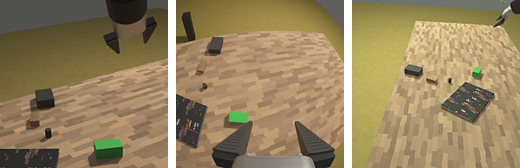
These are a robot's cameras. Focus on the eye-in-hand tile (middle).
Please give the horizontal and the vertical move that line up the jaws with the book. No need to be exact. left: 33 centimetres and down: 10 centimetres
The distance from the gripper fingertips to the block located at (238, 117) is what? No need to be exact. 25 centimetres
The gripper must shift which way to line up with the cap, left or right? left
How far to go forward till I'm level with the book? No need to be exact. 14 centimetres
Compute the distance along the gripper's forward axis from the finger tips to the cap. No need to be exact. 23 centimetres
